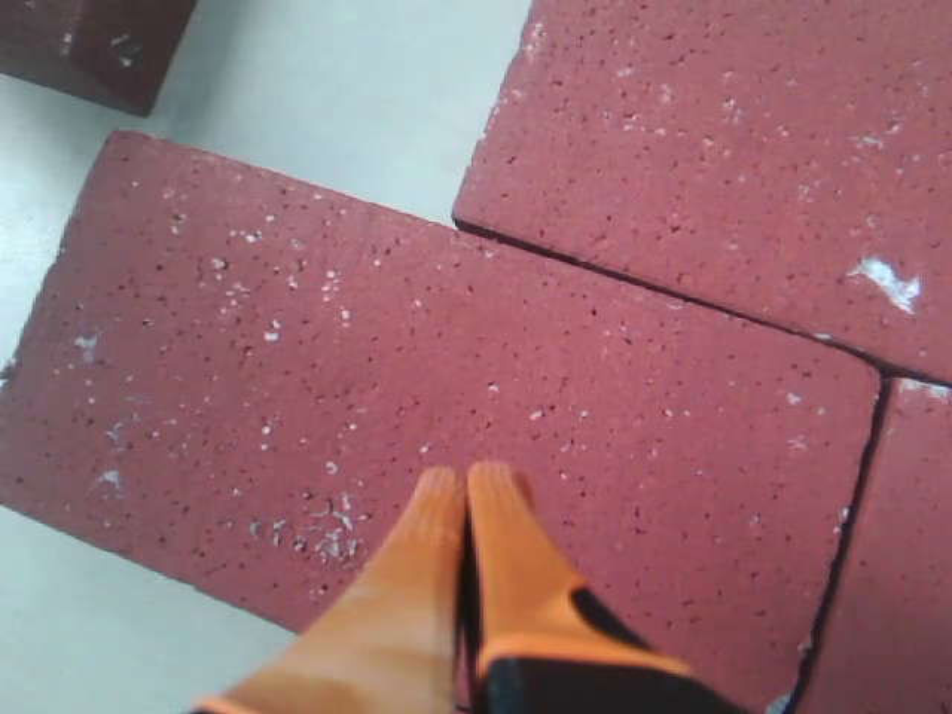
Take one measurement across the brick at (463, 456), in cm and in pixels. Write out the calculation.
Actual size ≈ 23.2 cm
Edge pixels: (29, 321), (827, 569)
Size in pixels = √((827 - 29)² + (569 - 321)²) = 836 px
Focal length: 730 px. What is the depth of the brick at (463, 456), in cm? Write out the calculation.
Distance from the camera = focal length × actual size / size in pixels = 730 × 23.2 / 836 = 20.3 cm
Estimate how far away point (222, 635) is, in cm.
24.6
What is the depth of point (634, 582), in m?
0.189
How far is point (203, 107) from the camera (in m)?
0.281
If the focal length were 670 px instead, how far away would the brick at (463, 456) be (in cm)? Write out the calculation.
Distance from the camera = focal length × actual size / size in pixels = 670 × 23.2 / 836 = 18.6 cm
